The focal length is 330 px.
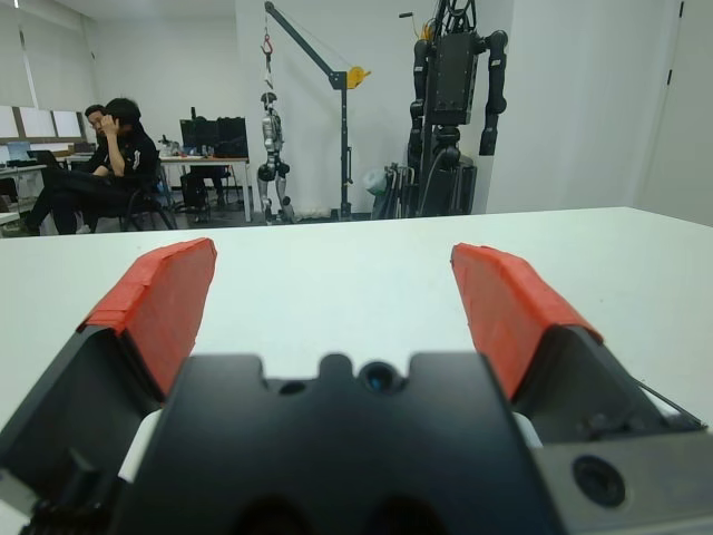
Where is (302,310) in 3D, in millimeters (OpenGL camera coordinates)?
(-34, -31, -347)

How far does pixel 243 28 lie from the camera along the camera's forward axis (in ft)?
9.586

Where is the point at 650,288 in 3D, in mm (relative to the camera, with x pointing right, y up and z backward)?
(373, -9, -390)

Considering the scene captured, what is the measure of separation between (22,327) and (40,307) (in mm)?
46

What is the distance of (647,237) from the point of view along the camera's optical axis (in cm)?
59.7

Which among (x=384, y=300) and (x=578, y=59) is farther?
(x=578, y=59)

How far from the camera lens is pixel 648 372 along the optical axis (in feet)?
0.805

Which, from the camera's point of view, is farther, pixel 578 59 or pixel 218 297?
pixel 578 59

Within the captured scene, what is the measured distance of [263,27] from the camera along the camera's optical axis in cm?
292.4

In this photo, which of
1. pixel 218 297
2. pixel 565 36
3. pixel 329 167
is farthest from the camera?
pixel 329 167

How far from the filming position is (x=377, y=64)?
306.6 cm

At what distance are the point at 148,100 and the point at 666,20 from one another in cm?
477.1

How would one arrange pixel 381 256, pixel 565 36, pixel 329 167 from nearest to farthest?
pixel 381 256, pixel 565 36, pixel 329 167

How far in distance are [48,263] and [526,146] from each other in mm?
2923

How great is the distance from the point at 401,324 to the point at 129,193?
2.583 metres

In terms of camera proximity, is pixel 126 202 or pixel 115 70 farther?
pixel 115 70

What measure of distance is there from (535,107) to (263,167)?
2299 mm

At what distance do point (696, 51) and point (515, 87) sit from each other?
4.368ft

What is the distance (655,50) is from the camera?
2.340 meters

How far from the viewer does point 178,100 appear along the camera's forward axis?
3.777m

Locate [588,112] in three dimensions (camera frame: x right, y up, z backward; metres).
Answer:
(1.880, 1.247, -2.451)

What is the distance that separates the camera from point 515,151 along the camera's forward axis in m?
2.525

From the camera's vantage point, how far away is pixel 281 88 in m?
3.122
